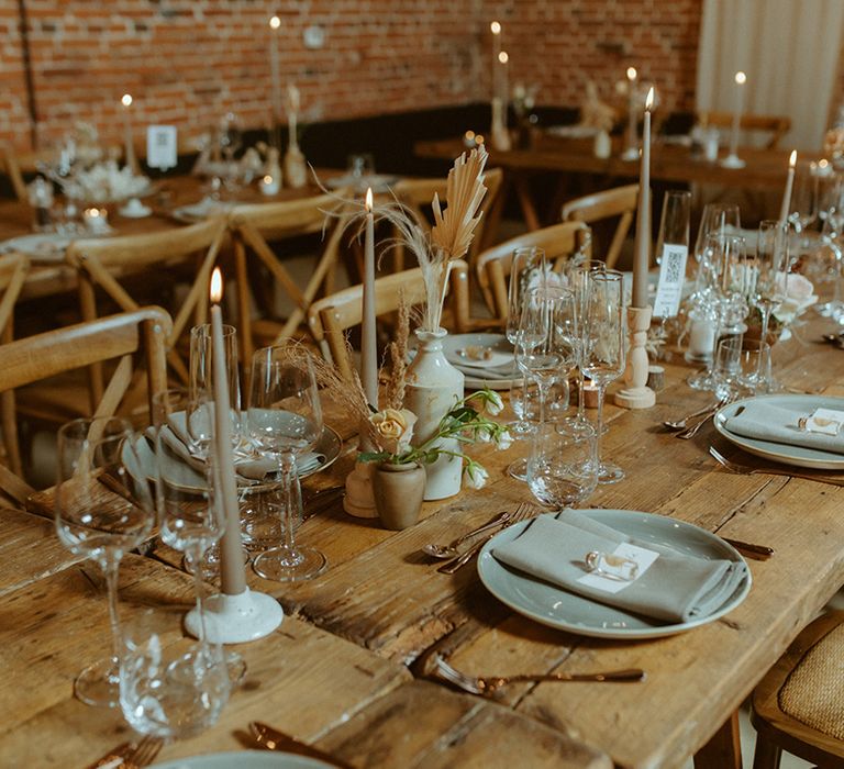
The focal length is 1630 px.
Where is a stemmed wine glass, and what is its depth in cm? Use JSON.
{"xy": [101, 520], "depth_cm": 140.9}
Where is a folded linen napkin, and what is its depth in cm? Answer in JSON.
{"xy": [640, 595], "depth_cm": 148.9}
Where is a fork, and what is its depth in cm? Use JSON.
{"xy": [531, 678], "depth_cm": 139.5}
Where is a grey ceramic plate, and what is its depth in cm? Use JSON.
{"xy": [592, 611], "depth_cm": 148.9}
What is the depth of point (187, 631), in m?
1.473
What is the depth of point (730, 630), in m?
1.464
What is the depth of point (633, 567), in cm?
153.7
